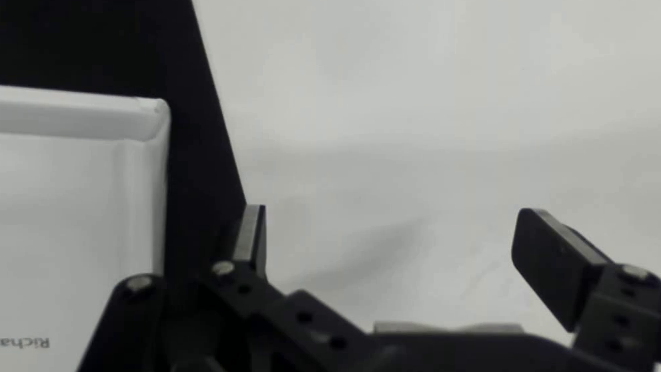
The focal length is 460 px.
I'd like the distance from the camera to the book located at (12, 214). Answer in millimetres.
Somewhere near 124 mm.

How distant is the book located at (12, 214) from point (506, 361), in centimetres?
Best guess: 13.0 cm.

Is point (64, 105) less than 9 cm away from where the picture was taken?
No

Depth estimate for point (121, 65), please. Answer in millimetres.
Point (121, 65) sits about 145 mm away.

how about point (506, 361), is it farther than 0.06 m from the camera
Yes

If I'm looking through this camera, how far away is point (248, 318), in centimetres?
9.6 cm from the camera.

